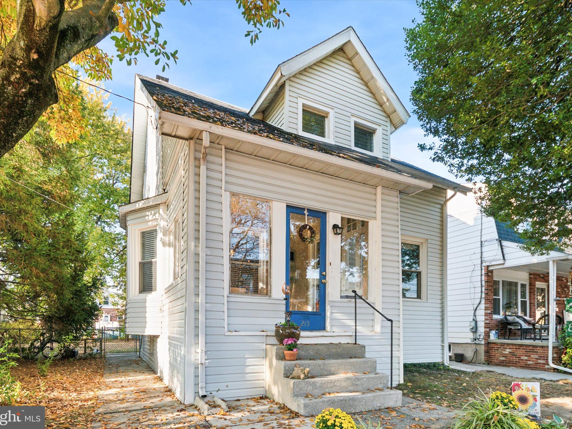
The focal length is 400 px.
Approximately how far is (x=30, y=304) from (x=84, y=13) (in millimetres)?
10255

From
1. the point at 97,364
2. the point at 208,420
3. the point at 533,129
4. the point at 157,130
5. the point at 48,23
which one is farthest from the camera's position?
the point at 97,364

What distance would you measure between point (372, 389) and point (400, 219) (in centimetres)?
466

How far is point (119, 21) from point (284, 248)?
4237 mm

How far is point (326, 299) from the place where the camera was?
7.11 metres

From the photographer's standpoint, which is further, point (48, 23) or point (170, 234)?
point (170, 234)

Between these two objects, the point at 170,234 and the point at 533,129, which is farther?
the point at 170,234

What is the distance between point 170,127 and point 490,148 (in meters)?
6.78

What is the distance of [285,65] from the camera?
8.56 metres

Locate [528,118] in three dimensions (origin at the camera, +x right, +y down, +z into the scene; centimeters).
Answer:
(455, -180, 732)

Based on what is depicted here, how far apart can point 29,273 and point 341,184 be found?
8362 millimetres

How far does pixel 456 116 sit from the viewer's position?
338 inches

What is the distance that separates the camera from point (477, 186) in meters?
10.5

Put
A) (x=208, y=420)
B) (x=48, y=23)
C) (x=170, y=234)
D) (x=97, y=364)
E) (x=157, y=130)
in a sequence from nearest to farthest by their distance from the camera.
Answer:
1. (x=48, y=23)
2. (x=208, y=420)
3. (x=157, y=130)
4. (x=170, y=234)
5. (x=97, y=364)

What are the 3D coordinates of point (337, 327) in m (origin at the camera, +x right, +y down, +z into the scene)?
(0.92, 2.03, 7.12)

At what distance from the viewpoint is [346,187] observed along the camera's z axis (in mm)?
7677

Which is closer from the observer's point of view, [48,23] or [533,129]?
[48,23]

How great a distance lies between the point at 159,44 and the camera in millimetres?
6190

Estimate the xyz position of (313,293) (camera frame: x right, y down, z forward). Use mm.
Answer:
(501, 1417, 7086)

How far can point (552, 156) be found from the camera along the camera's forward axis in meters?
6.28

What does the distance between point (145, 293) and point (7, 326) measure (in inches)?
196

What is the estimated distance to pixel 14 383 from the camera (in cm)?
535

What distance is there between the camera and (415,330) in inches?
384
